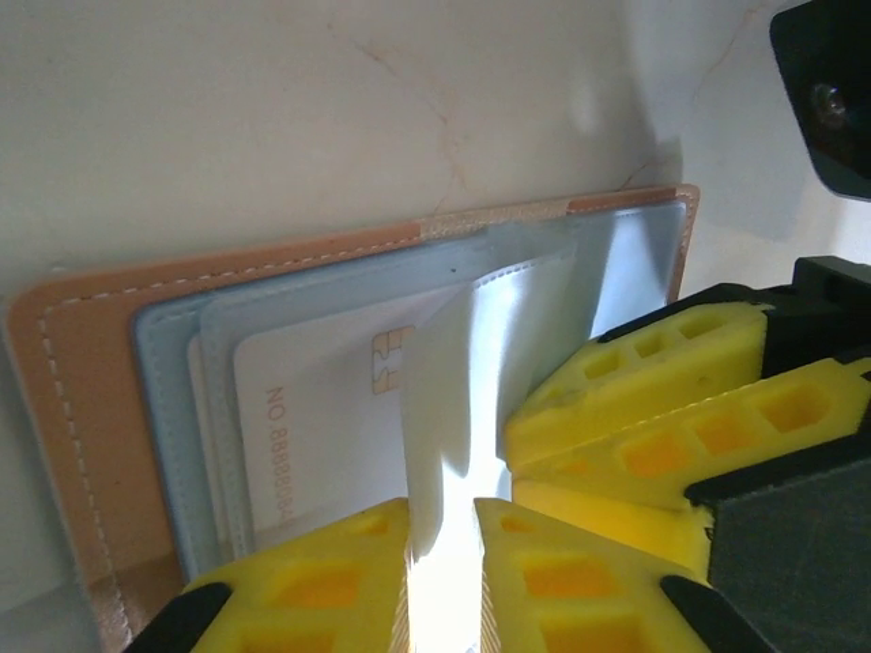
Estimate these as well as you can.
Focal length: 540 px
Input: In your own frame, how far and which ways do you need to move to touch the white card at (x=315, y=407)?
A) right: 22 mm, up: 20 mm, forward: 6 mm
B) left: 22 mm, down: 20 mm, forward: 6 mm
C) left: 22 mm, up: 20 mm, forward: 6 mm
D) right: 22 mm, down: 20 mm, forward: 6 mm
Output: C
